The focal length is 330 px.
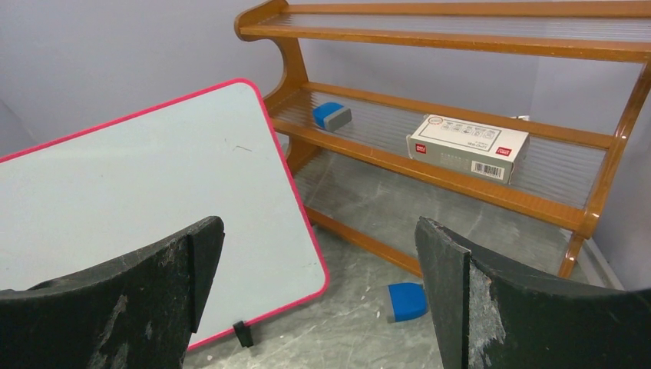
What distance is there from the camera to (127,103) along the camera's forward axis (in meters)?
0.759

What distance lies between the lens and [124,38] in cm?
65.9

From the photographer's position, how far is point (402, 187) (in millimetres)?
590

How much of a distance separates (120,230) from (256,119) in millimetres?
213

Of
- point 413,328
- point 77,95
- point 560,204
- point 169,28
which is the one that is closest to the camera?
point 560,204

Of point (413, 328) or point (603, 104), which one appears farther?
point (603, 104)

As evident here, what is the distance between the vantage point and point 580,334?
0.055m

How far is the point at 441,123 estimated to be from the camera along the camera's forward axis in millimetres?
388

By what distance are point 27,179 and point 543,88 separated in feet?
2.651

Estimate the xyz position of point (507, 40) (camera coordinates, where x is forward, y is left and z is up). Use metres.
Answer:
(0.287, -0.153, 0.124)

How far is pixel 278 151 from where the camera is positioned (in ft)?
1.399

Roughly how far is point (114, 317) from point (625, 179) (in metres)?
0.540

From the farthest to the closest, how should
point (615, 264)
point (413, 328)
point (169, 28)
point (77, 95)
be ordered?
point (77, 95), point (169, 28), point (615, 264), point (413, 328)

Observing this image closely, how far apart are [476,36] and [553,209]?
0.176 meters

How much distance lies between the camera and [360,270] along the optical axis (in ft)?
1.591

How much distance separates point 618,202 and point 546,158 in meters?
0.163

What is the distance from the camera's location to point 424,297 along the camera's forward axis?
41.4 cm

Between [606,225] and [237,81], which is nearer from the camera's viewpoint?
[237,81]

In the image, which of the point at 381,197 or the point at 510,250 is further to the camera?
the point at 381,197

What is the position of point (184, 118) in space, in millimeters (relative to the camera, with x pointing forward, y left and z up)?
(410, 182, 79)

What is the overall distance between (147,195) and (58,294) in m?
0.387

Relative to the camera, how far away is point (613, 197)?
43.8 cm

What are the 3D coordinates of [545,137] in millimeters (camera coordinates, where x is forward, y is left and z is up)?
(380, -246, 52)
